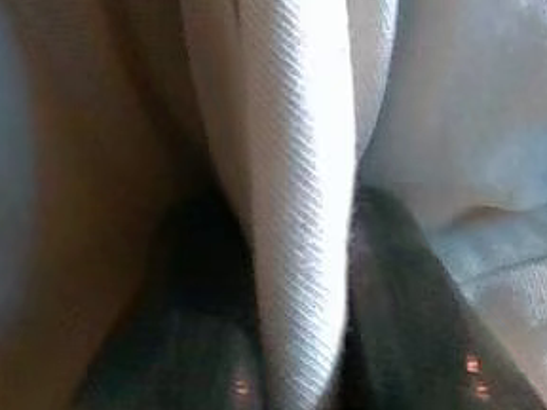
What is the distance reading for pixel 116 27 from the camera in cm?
8.0

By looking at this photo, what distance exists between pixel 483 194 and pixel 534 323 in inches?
0.67

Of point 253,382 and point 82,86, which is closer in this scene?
point 253,382

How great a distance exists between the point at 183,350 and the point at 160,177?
0.032 meters

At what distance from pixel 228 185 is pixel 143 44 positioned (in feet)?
0.060

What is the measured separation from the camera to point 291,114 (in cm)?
6.1

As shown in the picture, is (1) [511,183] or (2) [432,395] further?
(1) [511,183]

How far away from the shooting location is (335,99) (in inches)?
2.48

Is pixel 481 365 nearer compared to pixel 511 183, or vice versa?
pixel 481 365

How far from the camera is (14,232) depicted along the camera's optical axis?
0.091 metres

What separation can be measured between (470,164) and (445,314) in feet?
0.124

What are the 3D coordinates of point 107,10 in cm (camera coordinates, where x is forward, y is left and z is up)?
(7.9, 1.8, 2.1)

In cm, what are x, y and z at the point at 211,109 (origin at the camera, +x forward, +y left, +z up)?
(7.3, 0.6, 0.9)

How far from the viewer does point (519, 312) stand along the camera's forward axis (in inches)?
3.92

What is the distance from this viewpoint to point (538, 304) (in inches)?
3.94

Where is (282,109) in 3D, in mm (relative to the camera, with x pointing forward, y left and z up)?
(61, 0, 8)

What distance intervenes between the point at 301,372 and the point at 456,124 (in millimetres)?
42

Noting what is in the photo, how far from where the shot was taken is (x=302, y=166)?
0.199 ft

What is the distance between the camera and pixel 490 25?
0.083 m

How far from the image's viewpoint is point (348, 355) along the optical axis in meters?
0.063

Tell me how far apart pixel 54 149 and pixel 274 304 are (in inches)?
1.54
